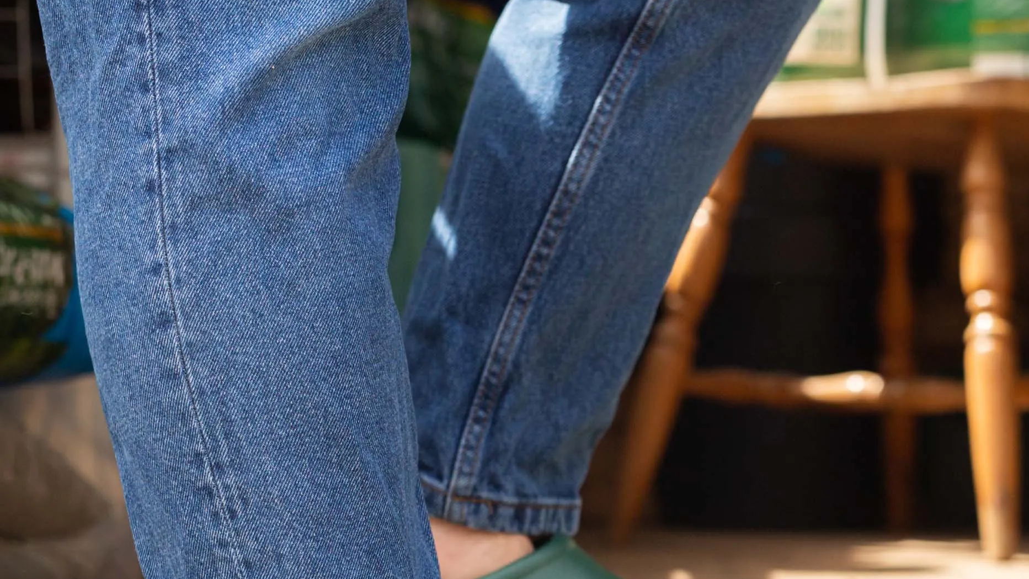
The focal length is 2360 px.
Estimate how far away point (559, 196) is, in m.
1.270
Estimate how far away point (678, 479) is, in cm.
244.6
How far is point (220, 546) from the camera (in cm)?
111.2
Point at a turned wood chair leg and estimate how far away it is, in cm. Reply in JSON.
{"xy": [990, 344], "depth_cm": 199.8}
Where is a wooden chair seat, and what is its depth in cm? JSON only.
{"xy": [949, 120], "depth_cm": 200.8}
